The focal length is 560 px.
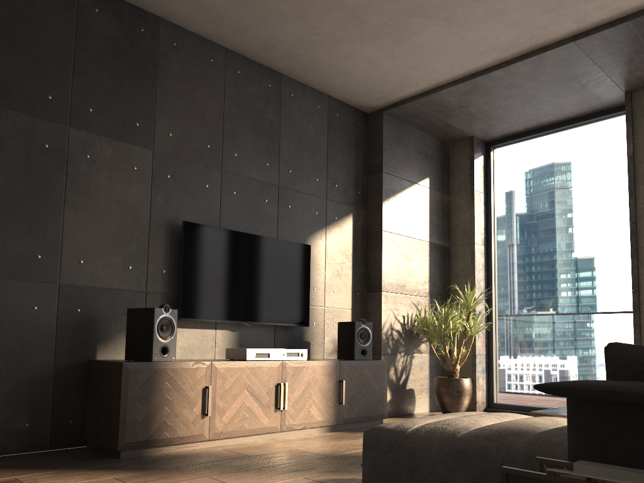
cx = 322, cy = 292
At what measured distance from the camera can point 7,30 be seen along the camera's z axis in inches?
132

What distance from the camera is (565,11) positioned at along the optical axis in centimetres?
393

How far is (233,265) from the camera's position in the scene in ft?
14.1

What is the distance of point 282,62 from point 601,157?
127 inches

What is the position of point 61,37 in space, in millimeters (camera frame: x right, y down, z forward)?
(-1678, -1641, 3575)

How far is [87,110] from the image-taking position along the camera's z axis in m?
3.67

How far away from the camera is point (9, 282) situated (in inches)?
129

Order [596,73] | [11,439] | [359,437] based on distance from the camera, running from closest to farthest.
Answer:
[11,439]
[359,437]
[596,73]

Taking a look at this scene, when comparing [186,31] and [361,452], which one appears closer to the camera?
[361,452]

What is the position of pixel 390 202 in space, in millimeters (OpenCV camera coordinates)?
(690, -897, 5562)

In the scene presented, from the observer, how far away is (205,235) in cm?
415

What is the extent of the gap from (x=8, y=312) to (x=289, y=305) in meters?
2.12

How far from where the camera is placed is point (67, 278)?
11.5ft

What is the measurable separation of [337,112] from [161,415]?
3.40 metres

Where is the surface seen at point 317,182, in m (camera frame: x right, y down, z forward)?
(-0.04, -1.02, 5.13)

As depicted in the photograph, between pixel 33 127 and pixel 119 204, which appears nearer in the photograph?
pixel 33 127

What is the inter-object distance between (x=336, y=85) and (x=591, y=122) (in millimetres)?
2588

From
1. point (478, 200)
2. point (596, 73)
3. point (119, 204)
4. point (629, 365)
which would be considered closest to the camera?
point (629, 365)

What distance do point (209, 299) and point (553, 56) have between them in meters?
3.34

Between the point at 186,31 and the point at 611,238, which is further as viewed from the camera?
the point at 611,238

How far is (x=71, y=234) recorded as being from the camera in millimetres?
3548

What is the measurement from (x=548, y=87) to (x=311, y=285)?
277 cm

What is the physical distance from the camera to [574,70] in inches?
183
